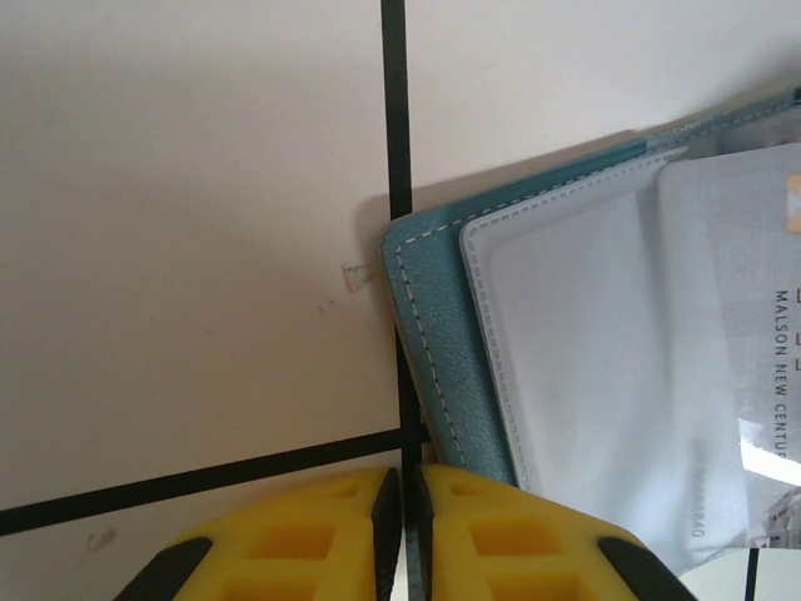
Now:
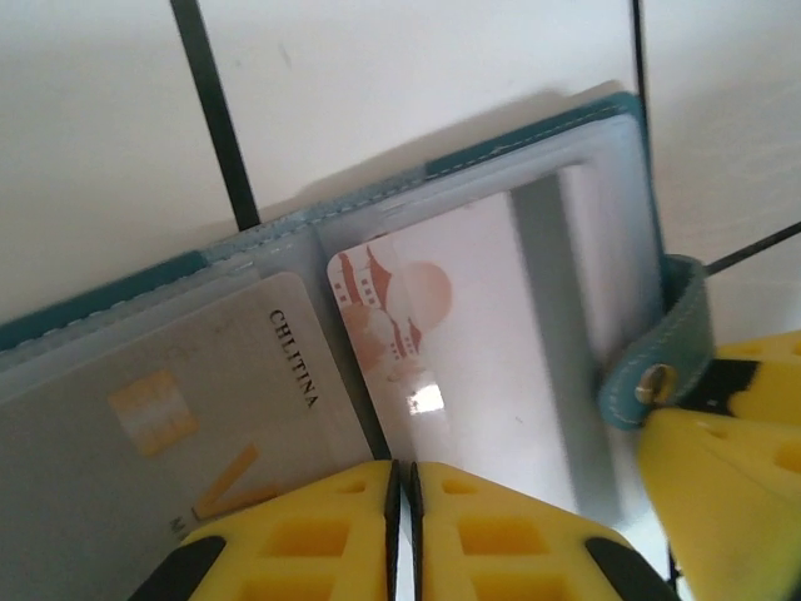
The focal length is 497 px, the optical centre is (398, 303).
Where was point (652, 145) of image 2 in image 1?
out of view
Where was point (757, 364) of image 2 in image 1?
out of view
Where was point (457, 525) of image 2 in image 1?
on the gripper
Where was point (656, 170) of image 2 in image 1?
out of view
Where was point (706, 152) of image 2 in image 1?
out of view
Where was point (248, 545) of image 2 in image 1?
on the gripper
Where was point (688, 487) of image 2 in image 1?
out of view
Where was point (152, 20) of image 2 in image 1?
out of view
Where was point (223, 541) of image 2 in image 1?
on the gripper
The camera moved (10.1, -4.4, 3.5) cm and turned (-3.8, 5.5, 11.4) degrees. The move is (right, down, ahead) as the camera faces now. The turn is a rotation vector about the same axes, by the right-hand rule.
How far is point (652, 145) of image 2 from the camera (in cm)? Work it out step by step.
Match in image 1: out of view, so can't triangulate
Estimated depth ≈ 12.9 cm
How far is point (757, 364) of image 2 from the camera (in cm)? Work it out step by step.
Match in image 1: out of view, so can't triangulate
Estimated depth ≈ 11.5 cm
